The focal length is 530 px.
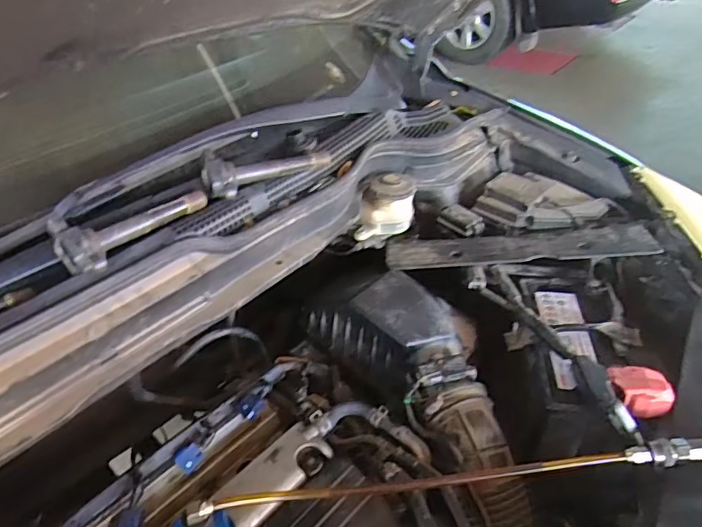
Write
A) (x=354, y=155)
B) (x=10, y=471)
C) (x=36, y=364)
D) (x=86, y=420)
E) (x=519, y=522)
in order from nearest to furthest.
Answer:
(x=36, y=364) < (x=519, y=522) < (x=354, y=155) < (x=10, y=471) < (x=86, y=420)

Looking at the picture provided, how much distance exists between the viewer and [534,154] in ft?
3.173

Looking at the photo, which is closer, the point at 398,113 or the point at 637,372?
the point at 637,372

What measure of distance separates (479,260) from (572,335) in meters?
0.169

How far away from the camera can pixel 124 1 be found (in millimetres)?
410

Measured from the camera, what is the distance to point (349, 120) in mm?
836

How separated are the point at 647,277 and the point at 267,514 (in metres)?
0.625

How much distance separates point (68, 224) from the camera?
53.9cm

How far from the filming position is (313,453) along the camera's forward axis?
63.2 centimetres

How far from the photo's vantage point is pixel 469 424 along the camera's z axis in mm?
619

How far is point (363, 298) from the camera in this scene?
0.740m

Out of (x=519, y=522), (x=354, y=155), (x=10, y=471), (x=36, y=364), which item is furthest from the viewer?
(x=10, y=471)

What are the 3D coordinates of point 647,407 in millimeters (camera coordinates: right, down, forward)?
(326, 158, 579)

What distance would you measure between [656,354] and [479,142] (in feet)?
1.465

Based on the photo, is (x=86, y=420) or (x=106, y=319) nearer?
(x=106, y=319)

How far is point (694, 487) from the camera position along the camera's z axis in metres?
0.508

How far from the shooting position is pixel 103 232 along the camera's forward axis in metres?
0.558

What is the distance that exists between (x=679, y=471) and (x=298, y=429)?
416 mm

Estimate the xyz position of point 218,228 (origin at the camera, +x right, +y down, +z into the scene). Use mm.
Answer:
(-159, -42, 632)

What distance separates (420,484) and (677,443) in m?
0.264

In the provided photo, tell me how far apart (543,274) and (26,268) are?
0.689 meters

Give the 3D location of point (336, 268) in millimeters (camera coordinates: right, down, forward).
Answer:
(-25, 9, 921)

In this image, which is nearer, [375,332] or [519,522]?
[519,522]
